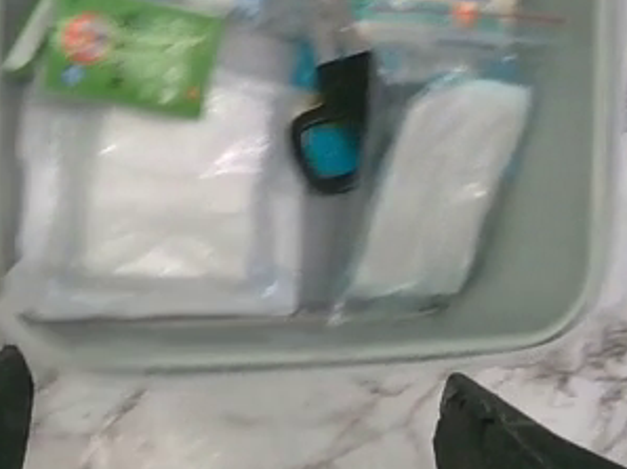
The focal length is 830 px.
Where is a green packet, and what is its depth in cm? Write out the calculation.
Location: (97, 43)
Edges: (28, 22), (209, 77)
Size in pixels = sqrt((209 - 28)**2 + (77 - 22)**2) = 189 px
Real size ~ 6.1 cm
Depth = focal length * real size / size in pixels = 830 * 6.1 / 189 = 26.8 cm
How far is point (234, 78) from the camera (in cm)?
30.5
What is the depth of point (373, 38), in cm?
30.8
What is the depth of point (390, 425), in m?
0.37
